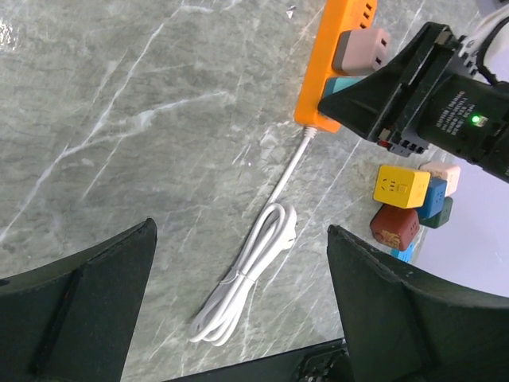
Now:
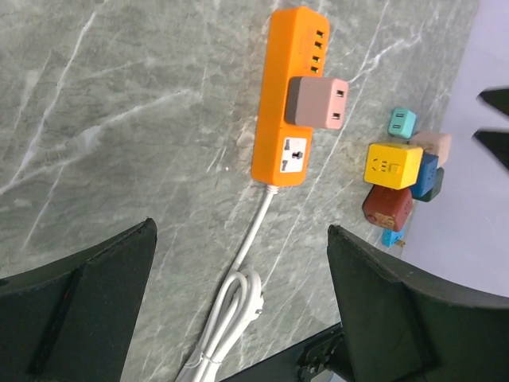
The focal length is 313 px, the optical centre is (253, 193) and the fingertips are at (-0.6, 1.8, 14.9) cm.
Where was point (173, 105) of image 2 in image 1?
[212, 103]
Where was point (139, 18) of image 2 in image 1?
[194, 31]
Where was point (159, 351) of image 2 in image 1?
[172, 321]
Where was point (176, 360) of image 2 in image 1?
[185, 334]
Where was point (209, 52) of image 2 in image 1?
[245, 63]
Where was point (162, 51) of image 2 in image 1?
[209, 58]
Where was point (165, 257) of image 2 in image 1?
[188, 233]
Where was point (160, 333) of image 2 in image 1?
[175, 303]
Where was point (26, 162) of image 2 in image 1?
[96, 130]
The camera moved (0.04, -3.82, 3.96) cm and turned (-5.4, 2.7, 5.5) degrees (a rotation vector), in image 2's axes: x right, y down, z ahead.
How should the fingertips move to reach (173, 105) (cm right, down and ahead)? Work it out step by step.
In image 1: (212, 103)
Lens distortion: small
Without the rotation = (212, 103) rotated by (5.4, -2.7, -5.5) degrees = (185, 75)
Disparity in y = 75 - 105 = -30 px
Pixels from centre = 75 - 193 = -118 px
Depth = (focal length * move down - pixels from centre * move ahead) / disparity = (313 * (-3.82) - (-118) * 3.96) / (-30) = (-1195.66 - (-467.28)) / (-30) = -728.38 / (-30) = 24.3 cm
Right of the camera = (x - centre x) * depth / focal length = (173 - 253) * 24.3 / 313 = -6.2 cm
Down from the camera = (y - centre y) * depth / focal length = (105 - 193) * 24.3 / 313 = -6.8 cm
From the fingertips = (right, down, depth) - fingertips = (-6.2, -6.8, 24.3) - (-0.6, 1.8, 14.9) = (-5.6, -8.6, 9.4) cm
Is that point where the fingertips would close? no
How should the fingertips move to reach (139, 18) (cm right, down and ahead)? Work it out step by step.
In image 1: (194, 31)
Lens distortion: small
Without the rotation = (194, 31) rotated by (5.4, -2.7, -5.5) degrees = (157, -3)
Disparity in y = -3 - 18 = -21 px
Pixels from centre = -3 - 193 = -196 px
Depth = (focal length * move down - pixels from centre * move ahead) / disparity = (313 * (-3.82) - (-196) * 3.96) / (-21) = (-1195.66 - (-776.16)) / (-21) = -419.5 / (-21) = 20.0 cm
Right of the camera ~ -7.4 cm
Down from the camera ~ -11.3 cm
From the fingertips = (right, down, depth) - fingertips = (-7.4, -11.3, 20.0) - (-0.6, 1.8, 14.9) = (-6.8, -13.1, 5.1) cm
Is that point where the fingertips would close? no
